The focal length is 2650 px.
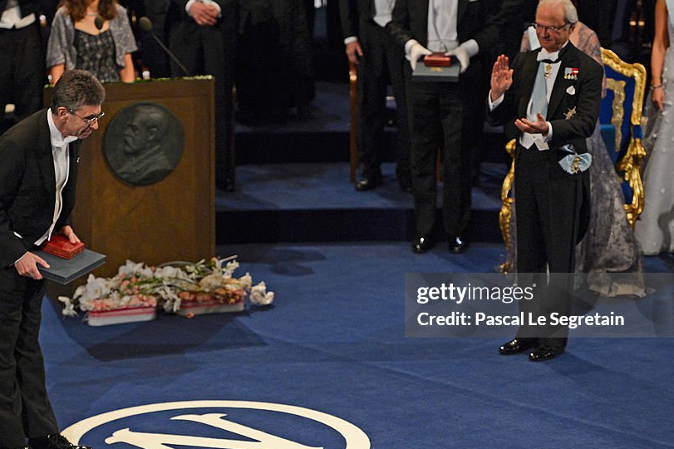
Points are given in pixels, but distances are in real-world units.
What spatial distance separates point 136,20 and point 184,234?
3633mm

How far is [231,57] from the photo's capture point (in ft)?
57.2

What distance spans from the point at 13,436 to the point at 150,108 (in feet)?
13.8

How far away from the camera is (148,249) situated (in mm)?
14409

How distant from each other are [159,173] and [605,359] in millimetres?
2800

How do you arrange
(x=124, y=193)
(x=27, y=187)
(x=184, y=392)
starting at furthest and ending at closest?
(x=124, y=193), (x=184, y=392), (x=27, y=187)

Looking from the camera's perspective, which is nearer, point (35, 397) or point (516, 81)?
point (35, 397)

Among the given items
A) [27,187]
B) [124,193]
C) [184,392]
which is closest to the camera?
[27,187]

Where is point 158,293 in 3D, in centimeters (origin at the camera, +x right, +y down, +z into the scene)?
(-95, 36, 1404)

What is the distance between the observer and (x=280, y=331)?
44.9 ft

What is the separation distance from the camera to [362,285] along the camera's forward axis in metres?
15.3

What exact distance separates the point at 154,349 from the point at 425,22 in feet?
11.9

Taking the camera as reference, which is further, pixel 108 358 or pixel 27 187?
pixel 108 358

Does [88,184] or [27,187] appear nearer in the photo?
[27,187]

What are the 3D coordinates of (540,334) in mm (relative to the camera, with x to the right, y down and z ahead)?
(987, 534, 12868)

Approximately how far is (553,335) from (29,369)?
3.49 m

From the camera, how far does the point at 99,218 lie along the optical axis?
46.0ft

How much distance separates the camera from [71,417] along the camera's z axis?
11.2m

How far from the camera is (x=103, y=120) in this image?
45.2 ft

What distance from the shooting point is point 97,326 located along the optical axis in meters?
13.8

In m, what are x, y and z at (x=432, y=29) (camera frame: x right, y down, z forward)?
(0.57, -1.17, 15.95)

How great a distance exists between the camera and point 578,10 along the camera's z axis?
17.5 m

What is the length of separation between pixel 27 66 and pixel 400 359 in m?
5.00
